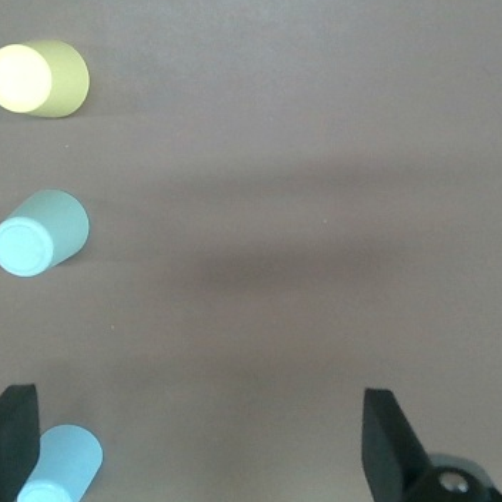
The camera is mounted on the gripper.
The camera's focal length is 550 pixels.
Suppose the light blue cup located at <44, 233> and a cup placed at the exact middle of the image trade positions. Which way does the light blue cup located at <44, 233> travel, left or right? Right
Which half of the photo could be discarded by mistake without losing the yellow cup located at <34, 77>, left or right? Right
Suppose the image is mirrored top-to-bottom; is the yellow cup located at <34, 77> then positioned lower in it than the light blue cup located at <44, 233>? Yes
